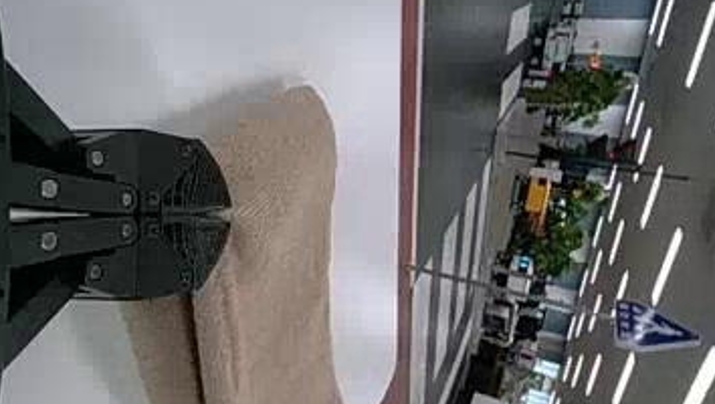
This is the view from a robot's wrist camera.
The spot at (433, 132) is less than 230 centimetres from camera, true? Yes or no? No
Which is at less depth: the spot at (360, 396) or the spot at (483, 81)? The spot at (360, 396)
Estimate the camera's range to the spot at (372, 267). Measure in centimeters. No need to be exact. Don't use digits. Fifty-six centimetres
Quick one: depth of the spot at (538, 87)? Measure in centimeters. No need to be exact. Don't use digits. Eight hundred twenty-four centimetres
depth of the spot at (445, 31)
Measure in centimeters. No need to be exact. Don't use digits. Three hundred fifty-two centimetres
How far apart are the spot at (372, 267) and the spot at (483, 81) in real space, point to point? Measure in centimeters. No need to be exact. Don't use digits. Five hundred three centimetres
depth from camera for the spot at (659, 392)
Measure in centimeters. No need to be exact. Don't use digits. Five hundred twenty-one centimetres
